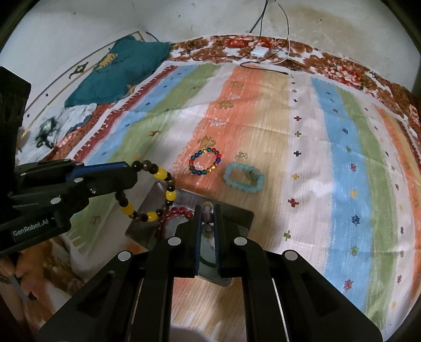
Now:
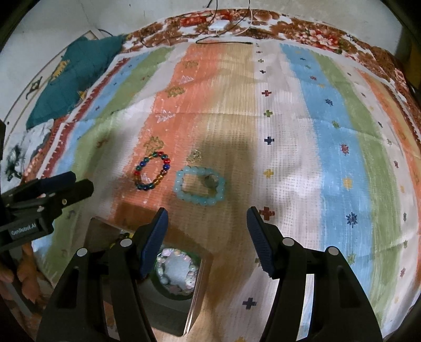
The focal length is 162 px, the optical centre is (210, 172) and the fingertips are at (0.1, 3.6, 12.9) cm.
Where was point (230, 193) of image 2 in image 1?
[266, 186]
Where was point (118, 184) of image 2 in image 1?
[173, 167]
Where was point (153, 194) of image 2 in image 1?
[204, 178]
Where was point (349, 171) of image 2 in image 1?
[355, 185]
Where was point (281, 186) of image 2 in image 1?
[304, 186]
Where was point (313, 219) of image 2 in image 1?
[326, 214]
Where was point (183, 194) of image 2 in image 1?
[230, 181]
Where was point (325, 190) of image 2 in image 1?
[335, 195]
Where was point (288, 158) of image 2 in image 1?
[310, 168]
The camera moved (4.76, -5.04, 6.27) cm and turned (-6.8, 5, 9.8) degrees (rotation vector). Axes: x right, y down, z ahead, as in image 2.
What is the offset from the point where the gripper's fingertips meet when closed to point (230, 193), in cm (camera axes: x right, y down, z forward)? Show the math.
Same point in image 1: (266, 186)
Lens distortion: small
With the camera's turn undone = (266, 186) rotated by (6.8, -5, -9.8) degrees = (251, 158)
Shift in y = 158 − 193 = -35 px
Pixels from centre = 158 − 172 = -14 px
Depth = (focal length × move down − pixels from centre × move ahead) / shift = (162 × (-5.04) − (-14) × 6.27) / (-35) = (-816.48 − (-87.78)) / (-35) = -728.7 / (-35) = 20.8 cm
Right of the camera = (x − centre x) × depth / focal length = (230 − 210) × 20.8 / 162 = 2.6 cm
Down from the camera = (y − centre y) × depth / focal length = (193 − 172) × 20.8 / 162 = 2.7 cm
From the fingertips = (right, down, depth) − fingertips = (2.6, 2.7, 20.8) − (0.1, 3.6, 12.9) = (2.5, -0.9, 7.9) cm
Between the fingers? no
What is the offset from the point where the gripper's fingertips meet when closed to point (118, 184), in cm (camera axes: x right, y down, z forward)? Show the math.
Same point in image 1: (173, 167)
Lens distortion: too large to triangulate
Estimated depth ≈ 23.7 cm
Right of the camera ≈ -15.1 cm
Down from the camera ≈ 2.0 cm
From the fingertips = (right, down, depth) − fingertips = (-15.1, 2.0, 23.7) − (0.1, 3.6, 12.9) = (-15.2, -1.6, 10.8) cm
Between the fingers? no
